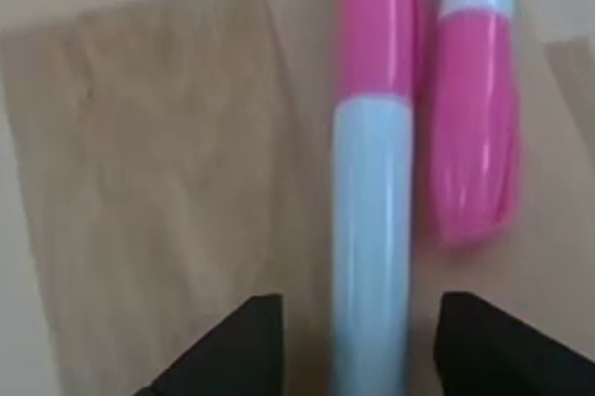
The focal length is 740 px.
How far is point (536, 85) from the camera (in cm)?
12.1
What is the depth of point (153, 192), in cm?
11.1
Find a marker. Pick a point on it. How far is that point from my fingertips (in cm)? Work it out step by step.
Where the fingertips would meet: pixel (369, 331), depth ≈ 11.0 cm
Marker: pixel (384, 14), depth ≈ 11.3 cm
Forward = object depth - fingertip depth = 11.3 - 11.0 = 0.3 cm
Right of the fingertips ≈ 0.3 cm
Down from the fingertips ≈ -4.8 cm
Distance = sqrt(forward^2 + right^2 + down^2) = sqrt(0.3^2 + 0.3^2 + (-4.8)^2) = 4.8 cm
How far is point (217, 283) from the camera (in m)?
0.11
